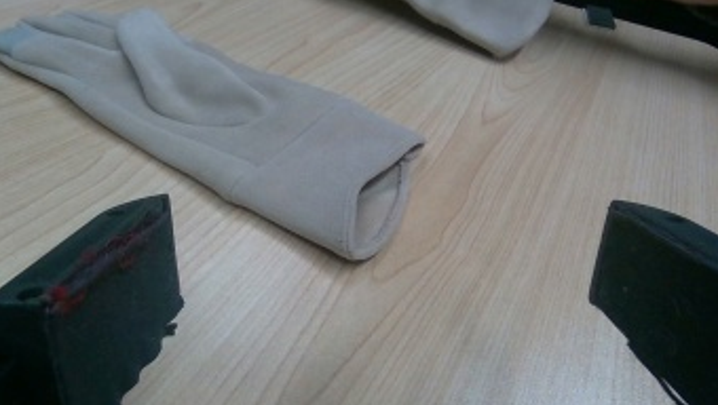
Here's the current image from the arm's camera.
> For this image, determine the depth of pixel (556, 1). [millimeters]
420 millimeters
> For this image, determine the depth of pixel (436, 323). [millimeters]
153 millimeters
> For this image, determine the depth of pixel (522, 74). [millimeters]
301 millimeters
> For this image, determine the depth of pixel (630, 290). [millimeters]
84 millimeters
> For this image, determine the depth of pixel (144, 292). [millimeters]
77 millimeters
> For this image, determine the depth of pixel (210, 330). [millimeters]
141 millimeters
